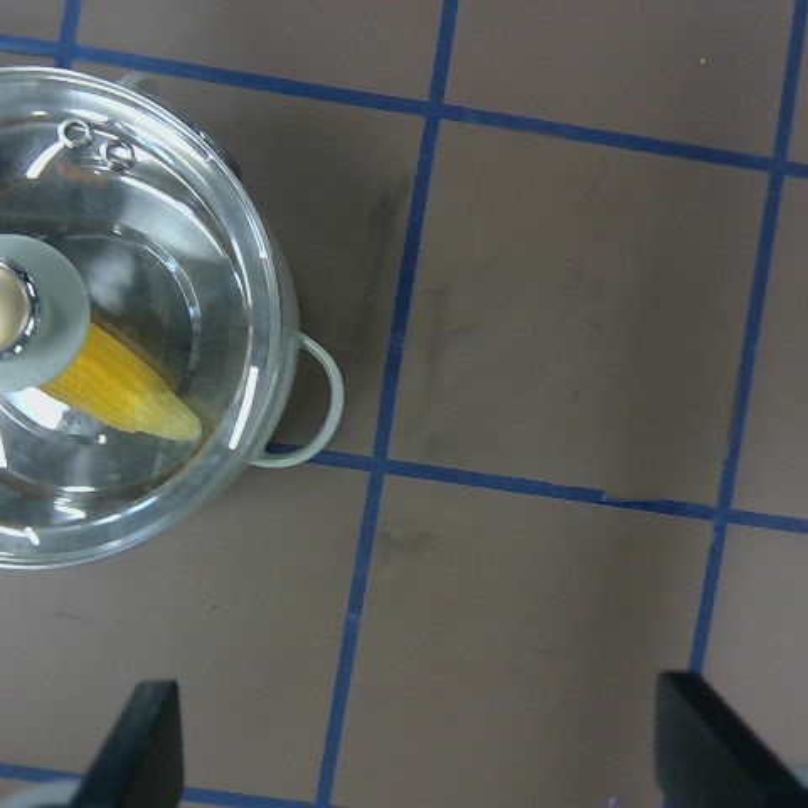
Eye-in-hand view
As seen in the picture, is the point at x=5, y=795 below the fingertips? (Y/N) Y
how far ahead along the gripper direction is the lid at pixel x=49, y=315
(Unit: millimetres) 177 mm
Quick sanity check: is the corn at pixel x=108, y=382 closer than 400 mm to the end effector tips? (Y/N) Y
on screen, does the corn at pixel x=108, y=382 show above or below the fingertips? above
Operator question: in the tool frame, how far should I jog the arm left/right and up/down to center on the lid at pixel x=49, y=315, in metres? left by 0.141 m / up by 0.080 m
